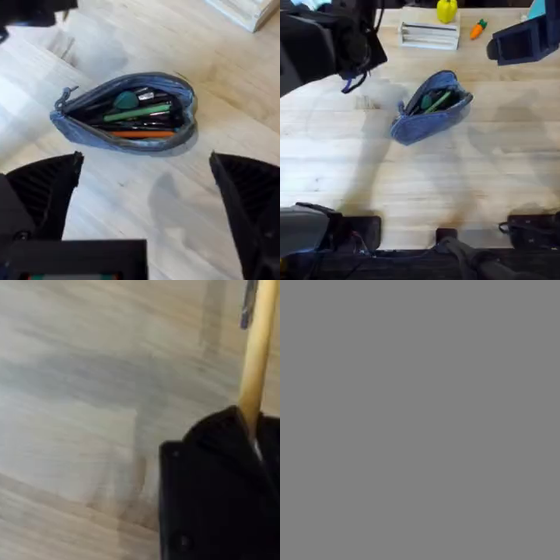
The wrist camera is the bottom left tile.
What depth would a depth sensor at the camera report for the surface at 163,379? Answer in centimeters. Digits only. 30.3
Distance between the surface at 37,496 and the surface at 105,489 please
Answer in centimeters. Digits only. 4.6
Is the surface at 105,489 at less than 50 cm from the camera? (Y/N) Y
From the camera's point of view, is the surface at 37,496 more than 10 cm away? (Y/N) Y
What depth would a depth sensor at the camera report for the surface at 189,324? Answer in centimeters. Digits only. 30.4
